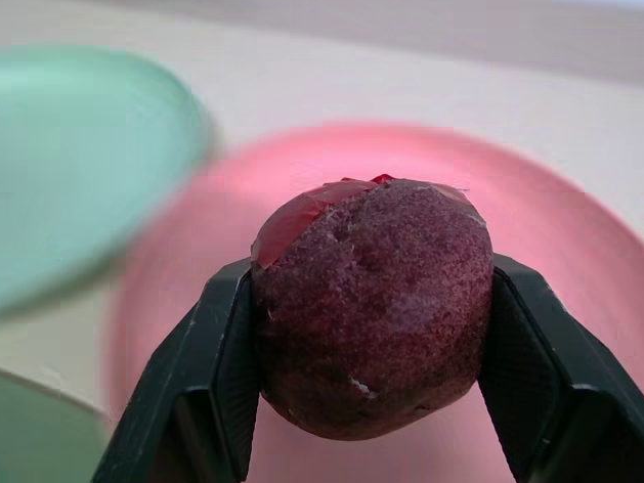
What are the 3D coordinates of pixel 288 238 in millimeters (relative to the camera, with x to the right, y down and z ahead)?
(-6, 0, 77)

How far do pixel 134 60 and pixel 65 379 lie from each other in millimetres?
188

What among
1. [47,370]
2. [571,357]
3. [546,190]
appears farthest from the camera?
[546,190]

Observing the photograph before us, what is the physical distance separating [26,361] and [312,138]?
0.151 m

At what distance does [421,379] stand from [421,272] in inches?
0.71

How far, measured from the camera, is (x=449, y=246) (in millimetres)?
73

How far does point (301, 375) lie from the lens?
0.071 m

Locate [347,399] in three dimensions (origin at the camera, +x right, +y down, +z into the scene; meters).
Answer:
(0.004, 0.027, 0.068)

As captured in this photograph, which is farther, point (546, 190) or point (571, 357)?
point (546, 190)

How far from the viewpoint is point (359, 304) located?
0.068 meters

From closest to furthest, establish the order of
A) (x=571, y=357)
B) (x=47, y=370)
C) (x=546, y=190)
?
(x=571, y=357) < (x=47, y=370) < (x=546, y=190)

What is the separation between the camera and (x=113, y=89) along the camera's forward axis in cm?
23.8

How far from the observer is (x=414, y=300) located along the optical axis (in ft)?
0.223

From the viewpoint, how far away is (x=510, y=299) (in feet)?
0.235

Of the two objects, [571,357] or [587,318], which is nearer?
[571,357]

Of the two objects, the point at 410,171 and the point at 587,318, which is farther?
the point at 410,171

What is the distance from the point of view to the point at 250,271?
8.2cm

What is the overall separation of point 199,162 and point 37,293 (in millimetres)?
90

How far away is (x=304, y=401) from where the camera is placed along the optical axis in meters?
0.072

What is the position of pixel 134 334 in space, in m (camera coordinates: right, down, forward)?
(-0.066, 0.033, 0.142)

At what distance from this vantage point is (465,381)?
7.5 centimetres

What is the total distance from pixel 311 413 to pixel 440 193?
0.158ft
